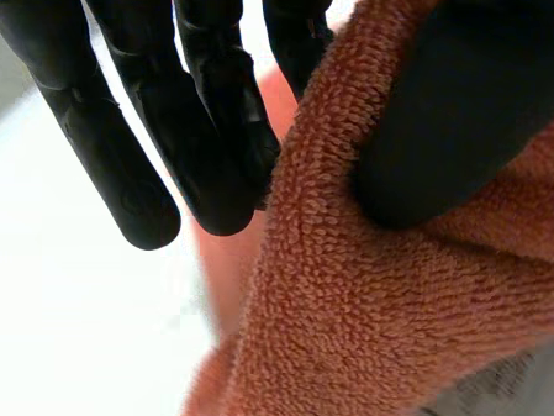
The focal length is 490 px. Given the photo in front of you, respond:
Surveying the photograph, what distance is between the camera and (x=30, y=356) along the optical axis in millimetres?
254

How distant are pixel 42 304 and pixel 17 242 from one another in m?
0.095

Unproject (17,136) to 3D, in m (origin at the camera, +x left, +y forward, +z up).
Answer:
(0.291, 0.549, 0.080)

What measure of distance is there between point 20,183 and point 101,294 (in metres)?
0.235

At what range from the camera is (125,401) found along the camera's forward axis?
201 mm

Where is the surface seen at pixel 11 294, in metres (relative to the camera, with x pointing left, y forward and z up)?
(0.171, 0.309, -0.056)

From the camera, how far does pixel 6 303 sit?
305 mm

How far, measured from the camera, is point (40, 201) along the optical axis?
0.382 m

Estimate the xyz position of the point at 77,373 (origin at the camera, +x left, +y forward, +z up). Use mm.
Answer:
(96, 226, -79)

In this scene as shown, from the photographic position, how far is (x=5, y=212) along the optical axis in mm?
410

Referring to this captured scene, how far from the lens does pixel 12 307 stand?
11.67 inches

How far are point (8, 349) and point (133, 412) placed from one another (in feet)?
0.392

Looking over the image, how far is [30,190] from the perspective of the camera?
0.411m

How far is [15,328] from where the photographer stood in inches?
11.02

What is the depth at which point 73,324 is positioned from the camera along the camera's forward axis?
0.253m

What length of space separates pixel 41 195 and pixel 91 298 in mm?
167
